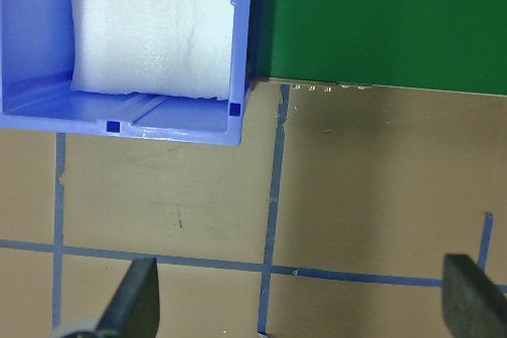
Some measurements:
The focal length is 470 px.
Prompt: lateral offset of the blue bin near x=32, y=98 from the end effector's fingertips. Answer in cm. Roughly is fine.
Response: left by 21 cm

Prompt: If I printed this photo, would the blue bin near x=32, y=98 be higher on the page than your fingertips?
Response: yes

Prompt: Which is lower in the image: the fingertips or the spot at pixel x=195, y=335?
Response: the spot at pixel x=195, y=335

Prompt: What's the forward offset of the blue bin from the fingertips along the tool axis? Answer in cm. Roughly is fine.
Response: 25 cm

